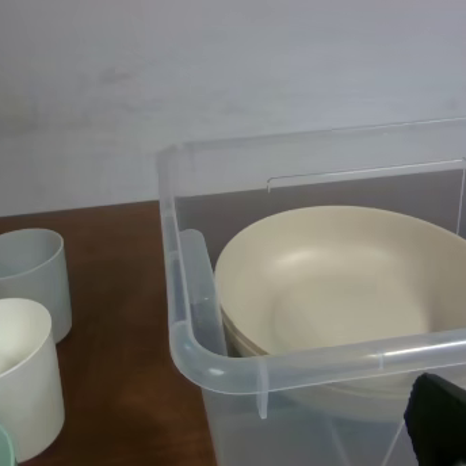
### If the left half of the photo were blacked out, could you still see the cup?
no

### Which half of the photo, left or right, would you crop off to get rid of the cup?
left

